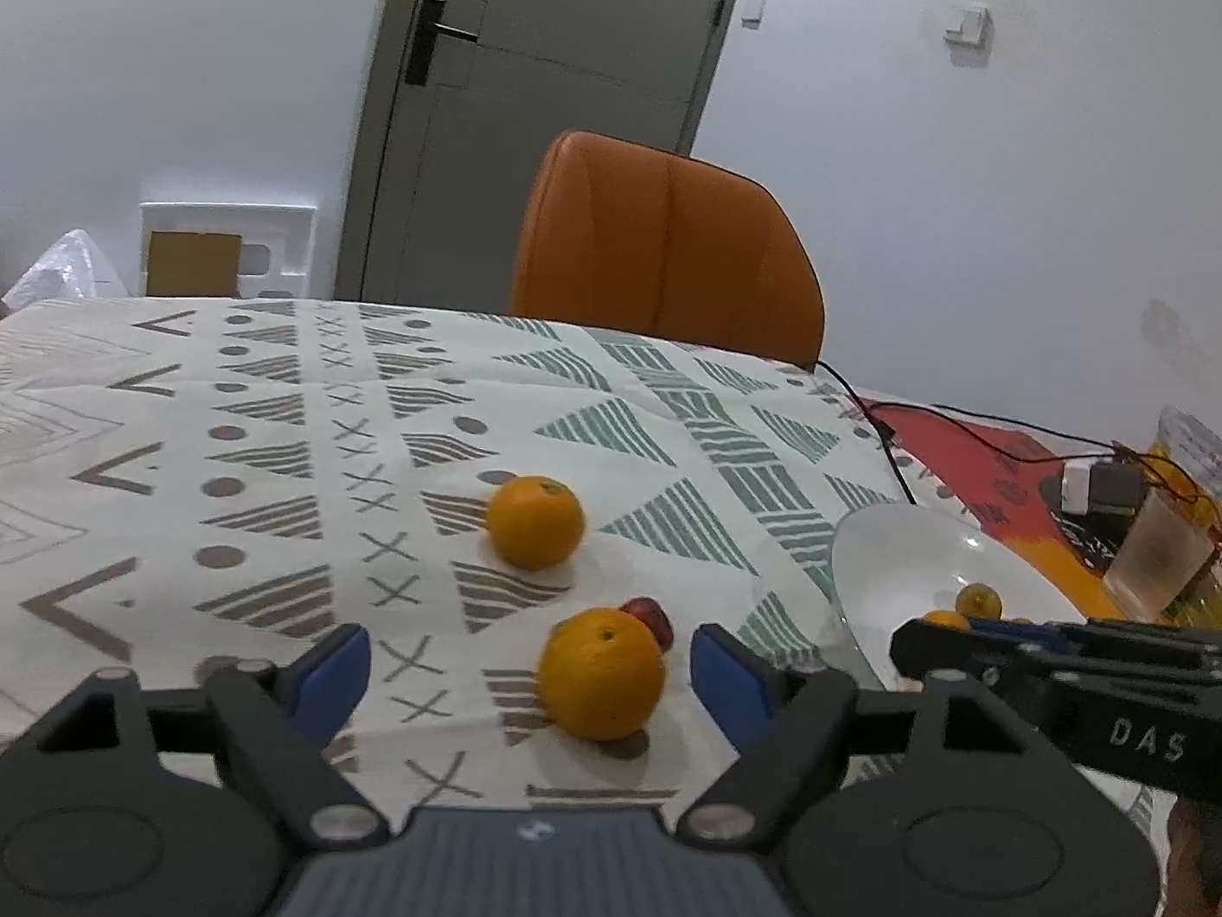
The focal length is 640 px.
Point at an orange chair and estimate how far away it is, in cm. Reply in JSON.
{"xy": [660, 251], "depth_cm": 77.4}
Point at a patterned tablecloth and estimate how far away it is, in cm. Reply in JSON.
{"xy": [107, 441], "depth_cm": 25.2}
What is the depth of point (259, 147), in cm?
130.0
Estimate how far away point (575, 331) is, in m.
0.497
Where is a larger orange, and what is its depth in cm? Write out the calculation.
Position in the image: (599, 672)
Endpoints: (544, 650), (657, 698)
Apparent size = √((657 - 544)² + (698 - 650)²) = 123 px
True size ≈ 3.8 cm
Distance = focal length × true size / apparent size = 640 × 3.8 / 123 = 19.8 cm
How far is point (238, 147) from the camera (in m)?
1.282
